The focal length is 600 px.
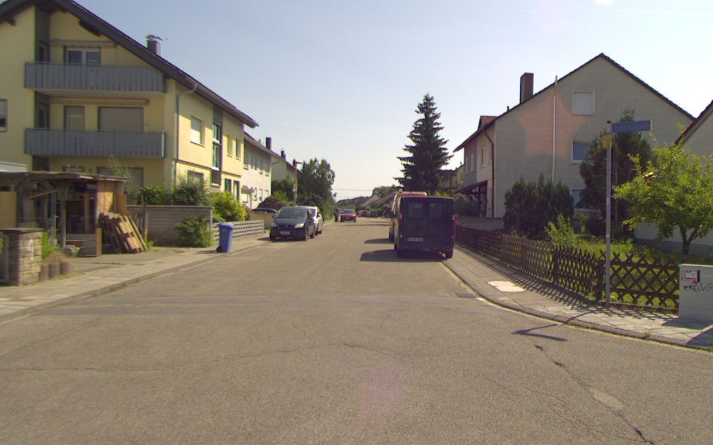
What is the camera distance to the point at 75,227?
19633 mm

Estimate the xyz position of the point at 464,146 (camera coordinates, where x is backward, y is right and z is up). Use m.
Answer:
(-45.58, 8.38, 5.68)

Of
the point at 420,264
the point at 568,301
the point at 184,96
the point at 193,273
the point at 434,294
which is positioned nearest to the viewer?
the point at 568,301

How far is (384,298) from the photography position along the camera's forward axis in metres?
10.00

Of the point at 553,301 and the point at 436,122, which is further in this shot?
the point at 436,122

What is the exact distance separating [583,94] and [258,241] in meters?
19.7

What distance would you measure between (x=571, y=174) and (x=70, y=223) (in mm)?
24771

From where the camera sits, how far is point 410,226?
18.7 meters

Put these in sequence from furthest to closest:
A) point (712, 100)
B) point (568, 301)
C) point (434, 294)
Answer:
point (712, 100), point (434, 294), point (568, 301)

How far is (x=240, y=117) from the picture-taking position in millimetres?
38136

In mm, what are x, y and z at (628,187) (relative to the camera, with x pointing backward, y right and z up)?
(-12071, 5740, 705)

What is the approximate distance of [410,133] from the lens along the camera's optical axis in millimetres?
64587

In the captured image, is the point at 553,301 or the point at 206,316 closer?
the point at 206,316

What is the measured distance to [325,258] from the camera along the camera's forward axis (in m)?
17.7

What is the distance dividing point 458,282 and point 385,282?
60.7 inches

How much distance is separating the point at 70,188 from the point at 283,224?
10472 millimetres

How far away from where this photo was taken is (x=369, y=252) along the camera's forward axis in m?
20.2

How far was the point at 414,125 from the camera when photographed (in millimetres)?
63863

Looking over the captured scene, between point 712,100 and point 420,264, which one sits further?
point 712,100

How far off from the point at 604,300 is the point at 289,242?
59.5 ft

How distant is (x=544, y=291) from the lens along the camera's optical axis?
34.8 feet

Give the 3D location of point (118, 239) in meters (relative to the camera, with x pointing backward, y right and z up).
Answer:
(-19.81, -7.42, -0.53)

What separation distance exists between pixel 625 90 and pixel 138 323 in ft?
103
